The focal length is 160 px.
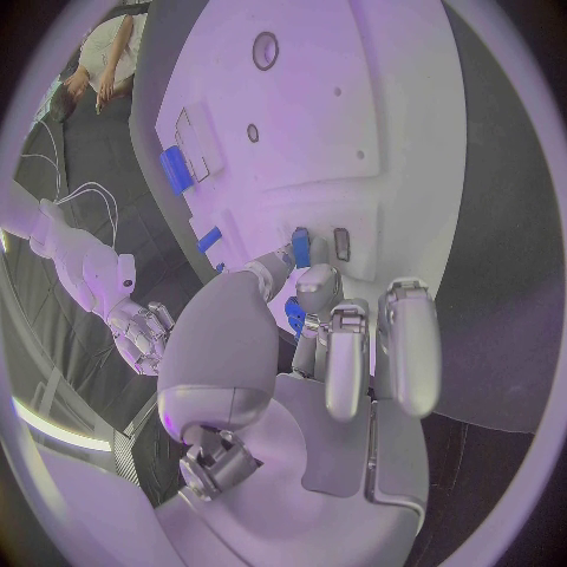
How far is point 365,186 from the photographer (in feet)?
0.28

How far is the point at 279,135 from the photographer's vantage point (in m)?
0.09

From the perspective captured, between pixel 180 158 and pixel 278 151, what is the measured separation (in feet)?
0.60

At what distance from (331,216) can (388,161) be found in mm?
49

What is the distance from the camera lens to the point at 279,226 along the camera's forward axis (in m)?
0.15

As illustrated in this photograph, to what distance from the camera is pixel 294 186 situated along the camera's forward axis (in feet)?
0.38

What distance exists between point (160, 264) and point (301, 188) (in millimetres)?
1157

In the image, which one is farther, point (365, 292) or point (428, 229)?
point (365, 292)

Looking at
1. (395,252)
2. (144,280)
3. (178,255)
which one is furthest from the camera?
(178,255)

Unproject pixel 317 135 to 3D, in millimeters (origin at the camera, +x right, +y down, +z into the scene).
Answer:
(19, -72, 80)

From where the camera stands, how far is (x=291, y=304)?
217 millimetres

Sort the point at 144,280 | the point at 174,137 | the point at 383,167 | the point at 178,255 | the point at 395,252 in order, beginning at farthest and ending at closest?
1. the point at 178,255
2. the point at 144,280
3. the point at 174,137
4. the point at 395,252
5. the point at 383,167

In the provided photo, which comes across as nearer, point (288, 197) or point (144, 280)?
point (288, 197)

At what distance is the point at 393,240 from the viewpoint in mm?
93

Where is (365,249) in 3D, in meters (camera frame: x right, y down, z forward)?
(0.056, -0.020, 0.105)

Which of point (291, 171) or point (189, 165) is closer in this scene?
point (291, 171)

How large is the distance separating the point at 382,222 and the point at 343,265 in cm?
4.3

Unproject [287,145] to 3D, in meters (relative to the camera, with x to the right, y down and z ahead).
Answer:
(0.001, -0.077, 0.095)

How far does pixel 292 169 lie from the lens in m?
0.10

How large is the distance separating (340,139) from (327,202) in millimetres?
37

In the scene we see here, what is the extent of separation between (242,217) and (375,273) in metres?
0.15

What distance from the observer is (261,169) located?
0.395 feet

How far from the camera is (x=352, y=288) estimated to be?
144 mm
